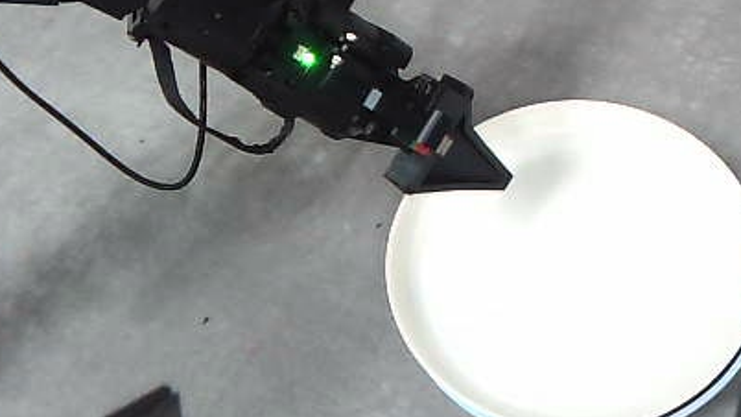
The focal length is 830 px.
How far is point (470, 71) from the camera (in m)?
0.593
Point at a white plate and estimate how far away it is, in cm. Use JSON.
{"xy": [585, 301], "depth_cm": 46.4}
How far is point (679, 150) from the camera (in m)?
0.488
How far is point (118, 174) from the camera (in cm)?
60.8
